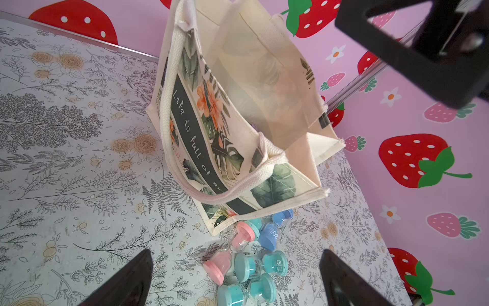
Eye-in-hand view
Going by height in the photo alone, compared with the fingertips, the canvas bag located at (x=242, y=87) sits higher.
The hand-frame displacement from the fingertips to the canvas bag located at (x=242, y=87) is 0.6 centimetres to the right, 5.8 centimetres up and 23.5 centimetres forward.
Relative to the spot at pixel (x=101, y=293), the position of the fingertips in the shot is higher.
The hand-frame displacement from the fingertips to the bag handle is 3.2 centimetres to the right, 2.0 centimetres up and 7.8 centimetres forward.
